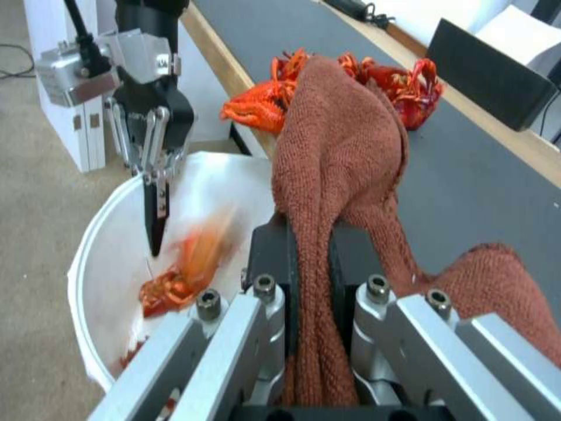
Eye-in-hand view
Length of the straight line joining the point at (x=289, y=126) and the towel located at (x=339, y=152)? ~25 millimetres
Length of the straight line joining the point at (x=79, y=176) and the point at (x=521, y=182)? ~1333 millimetres
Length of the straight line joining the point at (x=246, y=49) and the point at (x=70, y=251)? ~902 millimetres
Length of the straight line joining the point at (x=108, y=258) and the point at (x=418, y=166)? ~287 millimetres
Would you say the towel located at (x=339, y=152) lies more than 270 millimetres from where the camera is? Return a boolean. false
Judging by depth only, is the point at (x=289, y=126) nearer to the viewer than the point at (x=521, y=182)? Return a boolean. true
